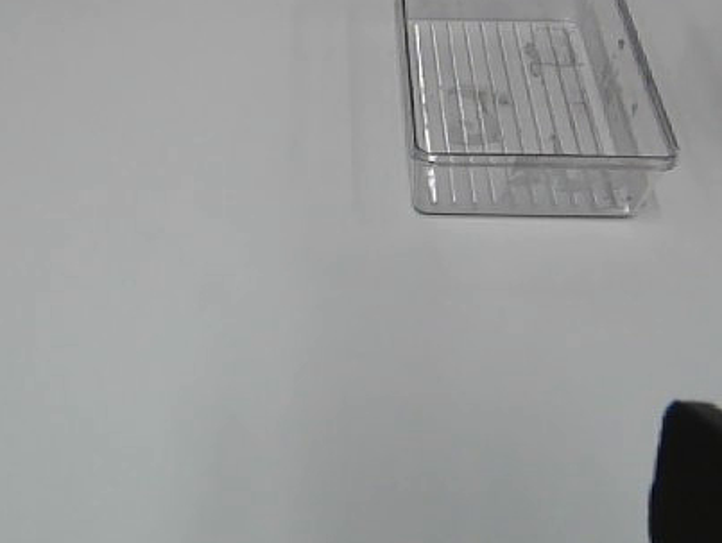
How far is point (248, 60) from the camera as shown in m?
0.551

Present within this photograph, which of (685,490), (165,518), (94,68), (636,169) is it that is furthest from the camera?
(94,68)

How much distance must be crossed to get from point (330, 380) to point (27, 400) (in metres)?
0.137

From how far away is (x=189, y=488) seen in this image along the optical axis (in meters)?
0.375

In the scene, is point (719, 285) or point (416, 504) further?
point (719, 285)

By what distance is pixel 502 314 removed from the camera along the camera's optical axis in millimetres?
443

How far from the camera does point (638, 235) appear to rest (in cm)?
48.3

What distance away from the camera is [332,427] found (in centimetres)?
39.8

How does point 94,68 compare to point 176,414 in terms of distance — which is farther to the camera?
point 94,68

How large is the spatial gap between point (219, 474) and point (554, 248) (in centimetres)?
21.2

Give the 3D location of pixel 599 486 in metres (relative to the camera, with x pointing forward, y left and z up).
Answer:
(0.390, -0.101, -0.091)

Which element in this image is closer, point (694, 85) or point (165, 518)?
point (165, 518)

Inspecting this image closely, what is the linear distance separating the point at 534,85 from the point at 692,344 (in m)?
0.195

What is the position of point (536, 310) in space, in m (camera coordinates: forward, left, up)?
(0.446, -0.087, -0.019)

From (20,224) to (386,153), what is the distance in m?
0.205

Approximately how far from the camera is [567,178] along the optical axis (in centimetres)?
46.7

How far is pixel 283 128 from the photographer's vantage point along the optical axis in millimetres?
515

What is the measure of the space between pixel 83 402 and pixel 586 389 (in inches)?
9.08

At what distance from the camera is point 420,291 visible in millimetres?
449

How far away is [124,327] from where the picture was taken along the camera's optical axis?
422 millimetres

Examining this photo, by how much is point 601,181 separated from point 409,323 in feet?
0.424

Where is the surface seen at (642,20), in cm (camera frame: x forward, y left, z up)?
(60.1, -18.7, 16.8)

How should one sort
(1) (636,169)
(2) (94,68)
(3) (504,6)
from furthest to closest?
(3) (504,6) → (2) (94,68) → (1) (636,169)
